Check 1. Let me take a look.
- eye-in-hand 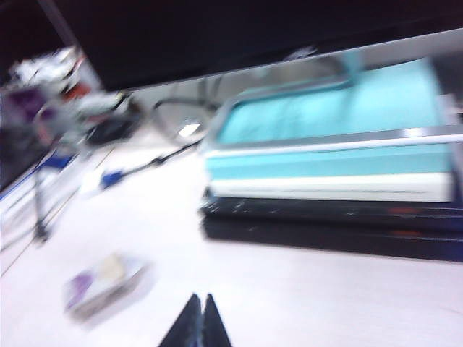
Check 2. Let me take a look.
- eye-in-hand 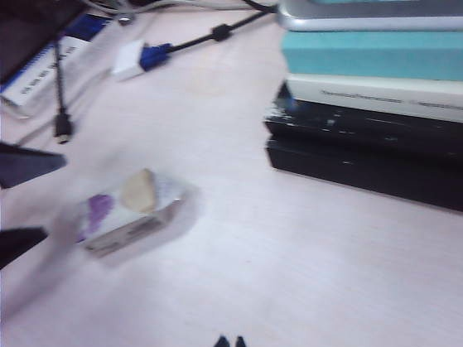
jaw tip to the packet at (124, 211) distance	25.8 cm
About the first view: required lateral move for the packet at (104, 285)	left
